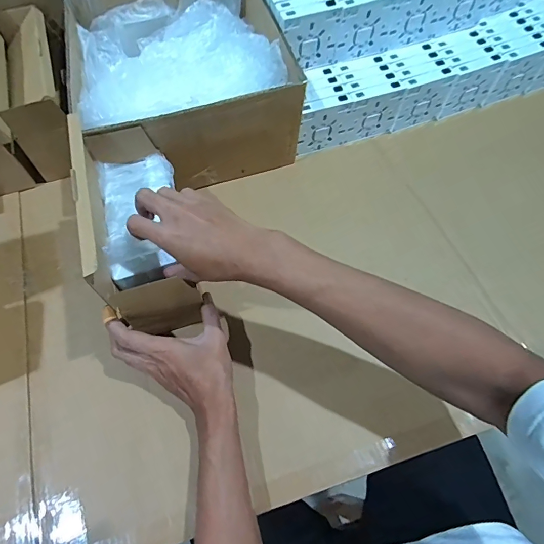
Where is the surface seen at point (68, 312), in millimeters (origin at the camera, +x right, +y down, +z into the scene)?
(-278, 56, 489)

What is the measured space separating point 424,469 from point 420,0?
67.0 centimetres

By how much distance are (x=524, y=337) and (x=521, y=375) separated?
23.6 centimetres

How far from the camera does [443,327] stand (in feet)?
1.081

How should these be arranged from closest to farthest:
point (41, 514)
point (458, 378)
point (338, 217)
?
point (458, 378) < point (41, 514) < point (338, 217)

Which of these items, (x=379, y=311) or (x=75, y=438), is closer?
(x=379, y=311)

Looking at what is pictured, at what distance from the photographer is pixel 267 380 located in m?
0.465

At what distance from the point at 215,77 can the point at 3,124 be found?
30.4 centimetres

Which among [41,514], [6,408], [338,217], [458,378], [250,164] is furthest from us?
[338,217]

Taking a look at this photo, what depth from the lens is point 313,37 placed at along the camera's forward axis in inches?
22.09

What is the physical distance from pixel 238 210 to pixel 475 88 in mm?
460

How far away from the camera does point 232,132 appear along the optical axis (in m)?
0.518

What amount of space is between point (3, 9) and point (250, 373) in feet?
2.228

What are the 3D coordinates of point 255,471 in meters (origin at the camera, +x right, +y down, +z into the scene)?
(-0.020, 0.218, 0.415)

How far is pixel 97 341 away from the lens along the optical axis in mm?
476

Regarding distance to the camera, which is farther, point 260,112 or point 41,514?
point 260,112

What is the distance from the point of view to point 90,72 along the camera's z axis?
54.4cm

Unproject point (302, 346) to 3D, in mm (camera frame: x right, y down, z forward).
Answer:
(36, 93, 481)

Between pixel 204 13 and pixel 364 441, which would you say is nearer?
pixel 364 441

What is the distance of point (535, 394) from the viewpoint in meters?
0.302

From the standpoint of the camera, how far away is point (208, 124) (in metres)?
0.491

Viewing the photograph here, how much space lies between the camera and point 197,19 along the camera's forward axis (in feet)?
2.033

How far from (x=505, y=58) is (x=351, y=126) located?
0.256 m
